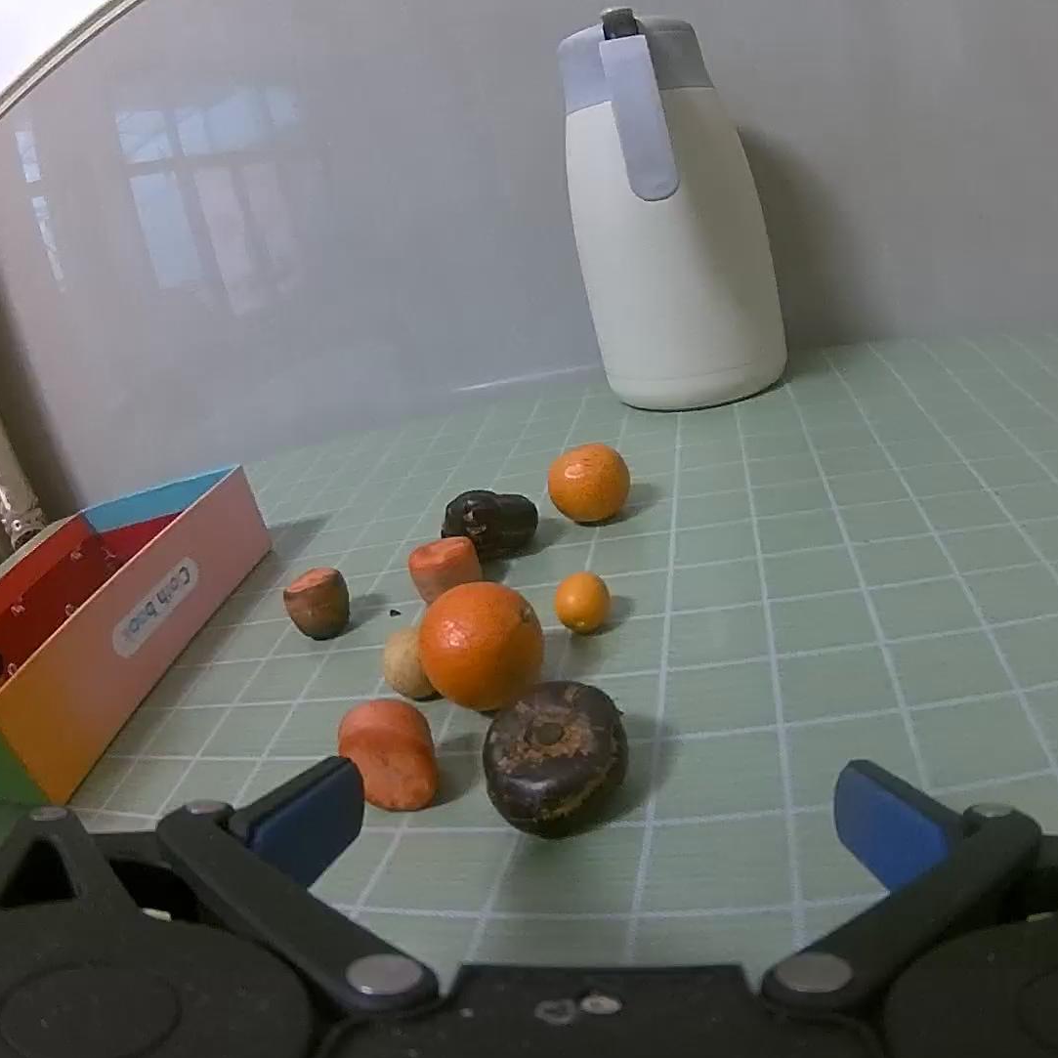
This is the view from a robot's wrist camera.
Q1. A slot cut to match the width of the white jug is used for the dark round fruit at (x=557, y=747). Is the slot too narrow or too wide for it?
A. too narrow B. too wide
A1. B.

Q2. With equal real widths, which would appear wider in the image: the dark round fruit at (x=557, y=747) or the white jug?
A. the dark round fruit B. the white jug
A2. A.

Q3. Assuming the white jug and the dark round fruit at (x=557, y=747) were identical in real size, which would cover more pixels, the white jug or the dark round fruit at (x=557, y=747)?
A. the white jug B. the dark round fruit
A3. B.

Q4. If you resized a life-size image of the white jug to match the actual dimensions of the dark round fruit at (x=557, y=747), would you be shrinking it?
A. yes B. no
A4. A.

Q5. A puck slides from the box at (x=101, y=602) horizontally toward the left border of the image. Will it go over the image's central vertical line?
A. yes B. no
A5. B.

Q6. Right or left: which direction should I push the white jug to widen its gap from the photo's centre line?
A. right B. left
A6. A.

